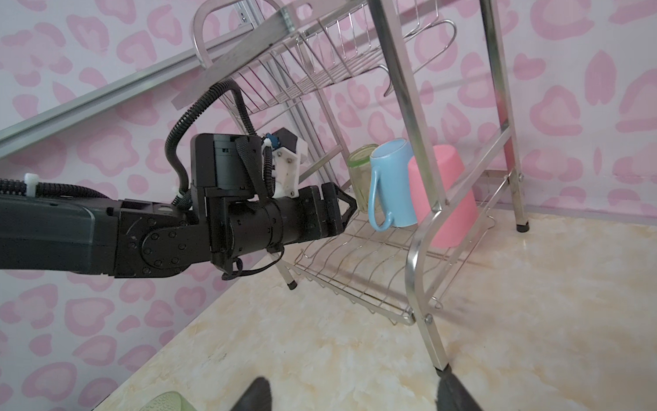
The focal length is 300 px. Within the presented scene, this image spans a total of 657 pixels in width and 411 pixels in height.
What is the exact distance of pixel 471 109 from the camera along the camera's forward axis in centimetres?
44.9

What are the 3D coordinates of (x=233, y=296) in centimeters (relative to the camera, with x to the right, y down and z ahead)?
(-19.2, 17.7, 61.1)

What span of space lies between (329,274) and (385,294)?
128mm

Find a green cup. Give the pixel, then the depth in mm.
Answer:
(360, 174), 494 mm

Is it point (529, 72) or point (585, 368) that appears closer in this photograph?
point (585, 368)

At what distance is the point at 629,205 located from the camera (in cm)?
35.2

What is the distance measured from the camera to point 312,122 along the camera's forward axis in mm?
783

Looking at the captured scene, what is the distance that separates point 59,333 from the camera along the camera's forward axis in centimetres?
56.4

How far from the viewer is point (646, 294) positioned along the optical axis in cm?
26.0

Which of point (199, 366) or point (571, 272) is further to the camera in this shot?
point (199, 366)

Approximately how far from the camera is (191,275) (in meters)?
0.683

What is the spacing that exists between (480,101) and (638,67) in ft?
0.559

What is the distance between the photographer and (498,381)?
26.3cm

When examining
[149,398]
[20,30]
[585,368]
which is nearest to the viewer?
[585,368]

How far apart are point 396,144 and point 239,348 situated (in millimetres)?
387

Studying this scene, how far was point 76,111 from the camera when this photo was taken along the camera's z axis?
0.531 meters

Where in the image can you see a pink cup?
(458, 221)

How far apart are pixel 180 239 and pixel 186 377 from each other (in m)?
0.313

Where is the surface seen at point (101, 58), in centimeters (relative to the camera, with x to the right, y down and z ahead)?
(-39.9, -24.1, 57.1)
